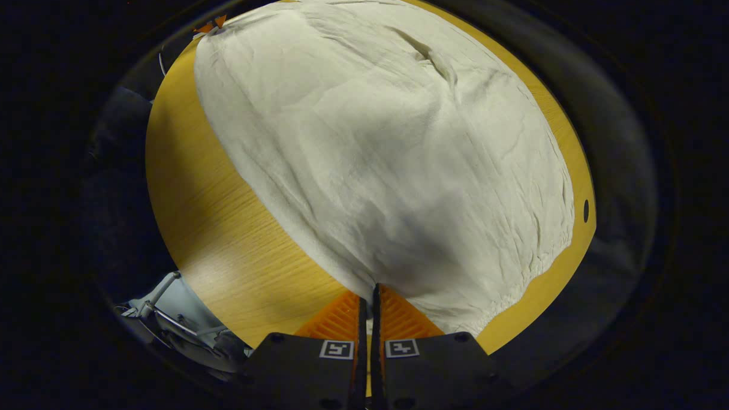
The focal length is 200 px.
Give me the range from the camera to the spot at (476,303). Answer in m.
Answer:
approx. 0.125m
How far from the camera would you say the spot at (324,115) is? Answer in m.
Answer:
approx. 0.115m
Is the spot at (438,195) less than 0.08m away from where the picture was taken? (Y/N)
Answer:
N
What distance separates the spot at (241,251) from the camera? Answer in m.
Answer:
approx. 0.111m
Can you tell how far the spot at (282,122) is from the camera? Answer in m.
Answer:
approx. 0.112m
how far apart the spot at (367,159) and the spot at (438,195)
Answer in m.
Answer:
approx. 0.054m
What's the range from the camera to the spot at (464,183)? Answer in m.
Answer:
approx. 0.124m
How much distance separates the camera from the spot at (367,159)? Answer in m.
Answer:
approx. 0.118m
